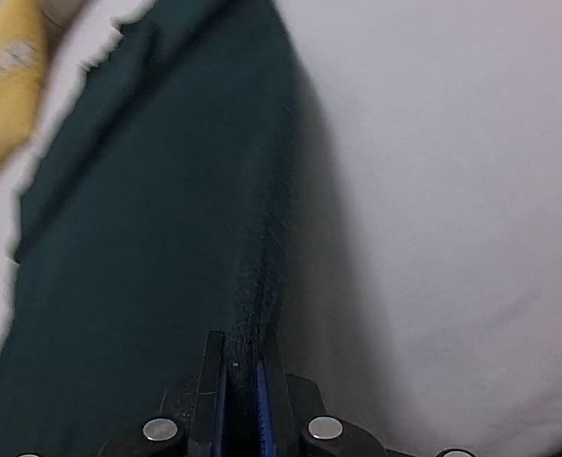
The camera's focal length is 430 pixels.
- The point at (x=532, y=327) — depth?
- roughly 13 centimetres
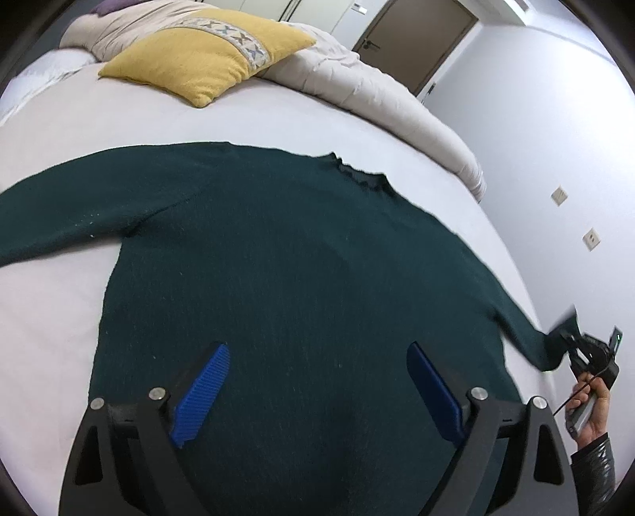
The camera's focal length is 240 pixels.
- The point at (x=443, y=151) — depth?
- roughly 65 centimetres
